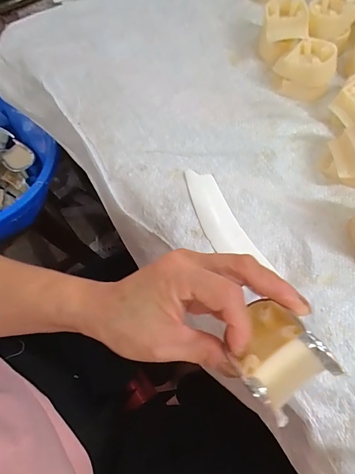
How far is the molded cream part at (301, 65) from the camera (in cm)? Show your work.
Opposite edges: (272, 69), (336, 69)
True size ≈ 7.1 cm
Size in the image = 336 - 272 = 64 px
Focal length ≈ 330 px
Distance from the camera = focal length * true size / size in the image = 330 * 7.1 / 64 = 36.6 cm
